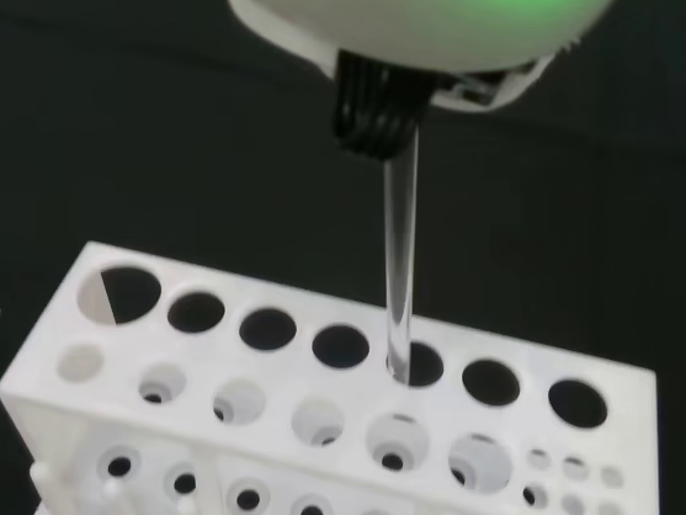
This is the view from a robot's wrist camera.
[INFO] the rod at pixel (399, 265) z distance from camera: 22.7cm
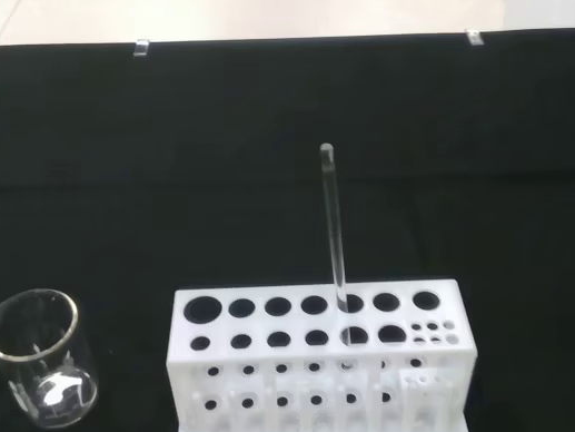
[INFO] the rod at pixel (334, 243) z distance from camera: 47.7cm
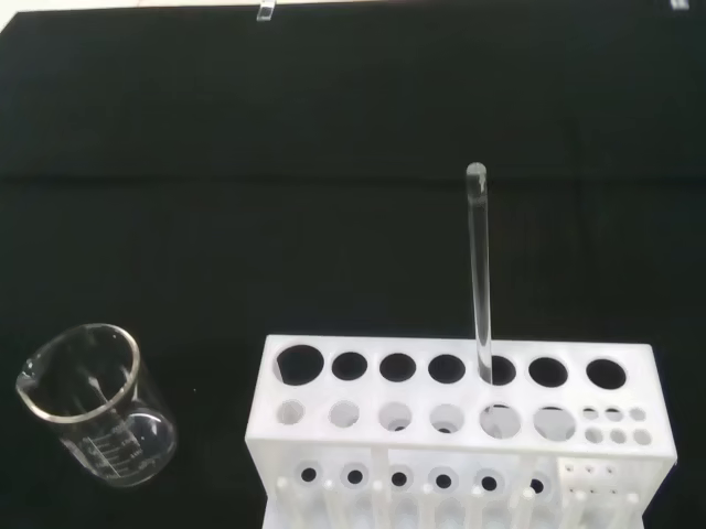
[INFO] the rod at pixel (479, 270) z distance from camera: 31.1cm
